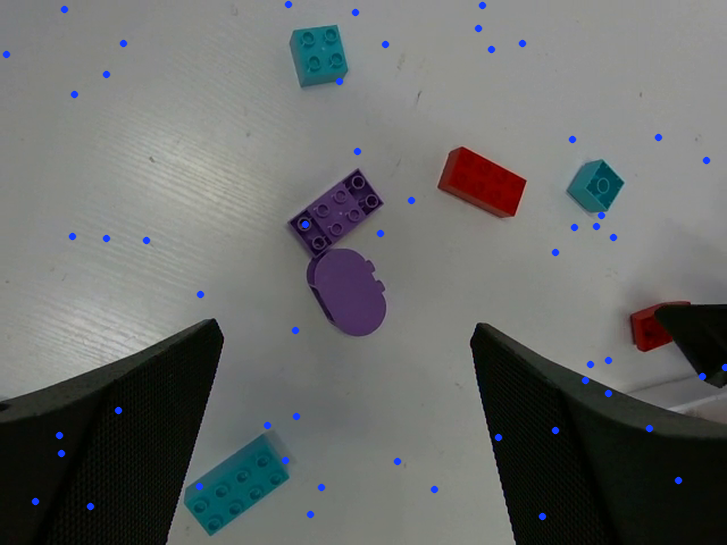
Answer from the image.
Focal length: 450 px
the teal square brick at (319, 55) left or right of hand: left
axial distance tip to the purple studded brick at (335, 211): 146 mm
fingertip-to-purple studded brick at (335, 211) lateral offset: 14 mm to the left
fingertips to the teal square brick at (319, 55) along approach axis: 220 mm
